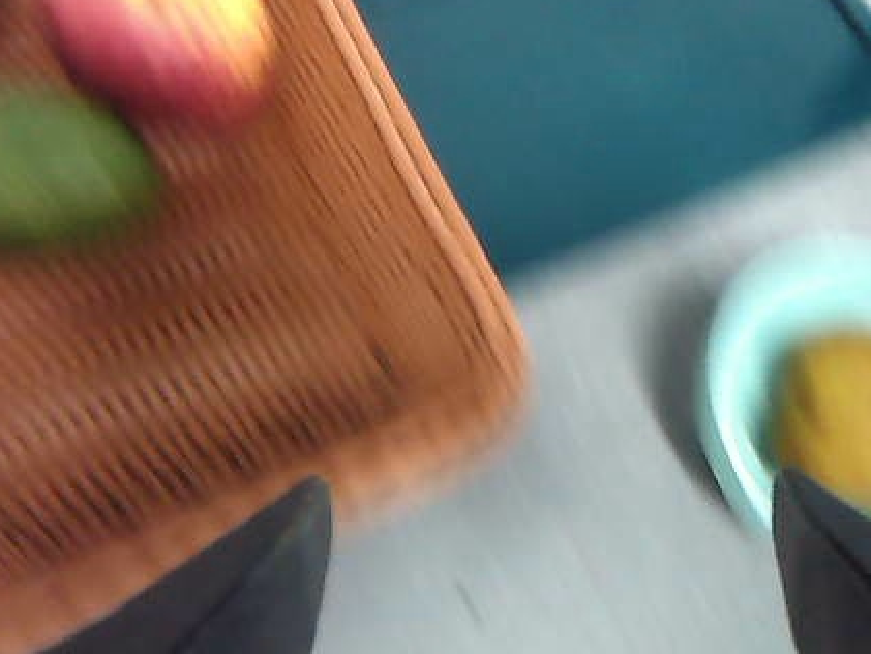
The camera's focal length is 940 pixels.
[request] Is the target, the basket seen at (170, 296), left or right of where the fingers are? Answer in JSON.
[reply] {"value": "left"}
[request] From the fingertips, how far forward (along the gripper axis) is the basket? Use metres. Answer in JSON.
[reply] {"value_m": 0.199}
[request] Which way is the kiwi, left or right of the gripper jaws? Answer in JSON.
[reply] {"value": "right"}
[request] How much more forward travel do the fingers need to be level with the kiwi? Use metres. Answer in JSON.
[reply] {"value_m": 0.189}
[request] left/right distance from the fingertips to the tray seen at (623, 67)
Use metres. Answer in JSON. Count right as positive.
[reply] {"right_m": 0.030}
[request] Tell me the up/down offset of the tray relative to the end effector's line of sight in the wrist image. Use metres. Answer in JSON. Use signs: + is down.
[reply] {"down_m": -0.010}
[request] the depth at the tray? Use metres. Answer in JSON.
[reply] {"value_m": 0.424}
